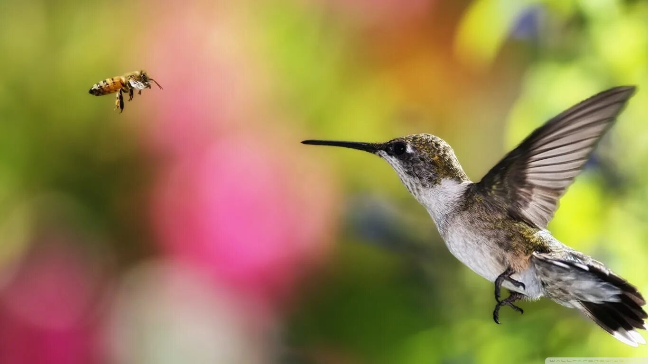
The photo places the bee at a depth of 176 mm.
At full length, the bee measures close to 14 mm.
